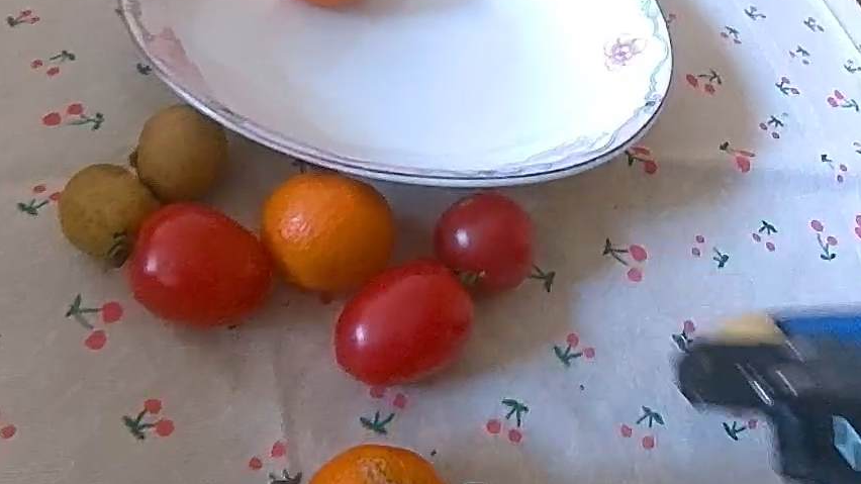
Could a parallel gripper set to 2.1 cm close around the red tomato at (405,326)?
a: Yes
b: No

b

